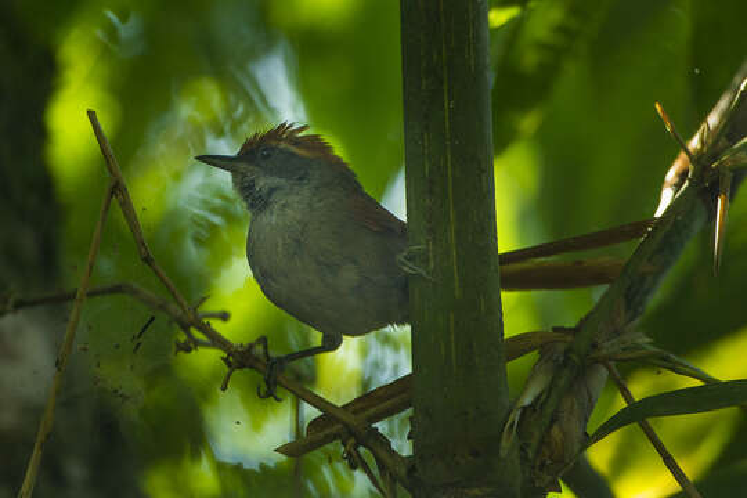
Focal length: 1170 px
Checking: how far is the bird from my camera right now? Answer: 40.3 centimetres
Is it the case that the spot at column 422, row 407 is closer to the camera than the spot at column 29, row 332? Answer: yes
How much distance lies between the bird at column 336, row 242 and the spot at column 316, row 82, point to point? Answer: 6.6 centimetres
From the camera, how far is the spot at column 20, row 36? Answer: 41.9 centimetres
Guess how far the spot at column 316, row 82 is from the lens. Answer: 43.1 centimetres
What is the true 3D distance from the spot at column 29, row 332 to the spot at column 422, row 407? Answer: 21.8 centimetres
